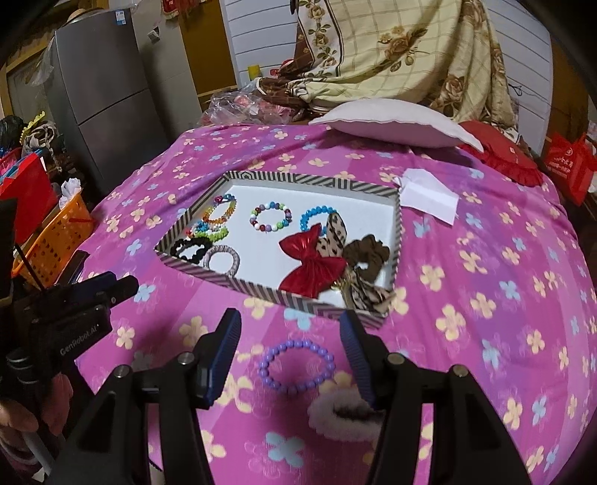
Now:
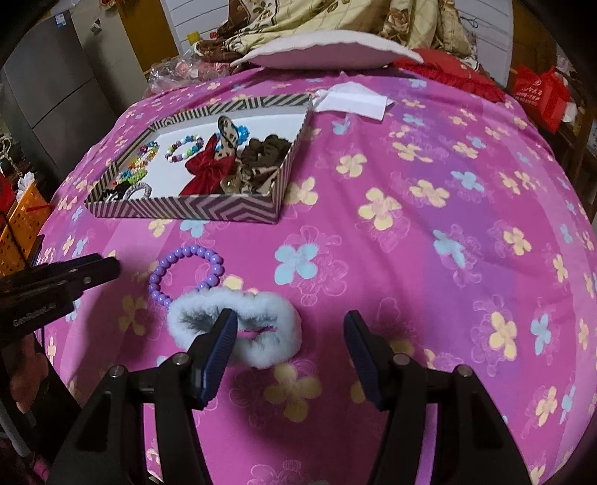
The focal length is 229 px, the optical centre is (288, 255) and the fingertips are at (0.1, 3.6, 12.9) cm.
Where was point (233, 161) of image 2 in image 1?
[344, 264]
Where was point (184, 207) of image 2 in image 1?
[290, 299]
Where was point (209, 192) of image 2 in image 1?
[318, 290]
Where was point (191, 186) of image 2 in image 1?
[296, 278]
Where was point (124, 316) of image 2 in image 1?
[225, 392]
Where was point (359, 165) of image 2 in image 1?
[438, 280]
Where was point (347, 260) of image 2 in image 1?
[426, 364]
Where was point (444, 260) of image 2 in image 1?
[486, 365]
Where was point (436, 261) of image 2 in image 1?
[482, 366]
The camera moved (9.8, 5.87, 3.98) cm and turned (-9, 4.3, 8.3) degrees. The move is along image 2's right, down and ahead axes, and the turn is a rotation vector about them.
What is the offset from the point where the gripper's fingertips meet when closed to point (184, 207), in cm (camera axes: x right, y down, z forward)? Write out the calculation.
Same point in image 1: (290, 299)
Lens distortion: too large to triangulate
Depth by eye ≈ 20.4 cm
Right of the camera ≈ -10.1 cm
Down from the camera ≈ -4.6 cm
From the fingertips = (right, down, depth) − fingertips = (-10.1, -4.6, 20.4) − (0.1, 3.6, 12.9) = (-10.2, -8.2, 7.5) cm
If I closed now, would that point be between the fingertips? no
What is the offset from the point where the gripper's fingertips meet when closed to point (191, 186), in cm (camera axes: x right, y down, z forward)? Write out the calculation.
Same point in image 1: (296, 278)
Lens distortion: too large to triangulate
Depth by eye ≈ 23.0 cm
Right of the camera ≈ -10.7 cm
Down from the camera ≈ -7.6 cm
From the fingertips = (right, down, depth) − fingertips = (-10.7, -7.6, 23.0) − (0.1, 3.6, 12.9) = (-10.8, -11.2, 10.1) cm
If I closed now, would that point be between the fingertips? no
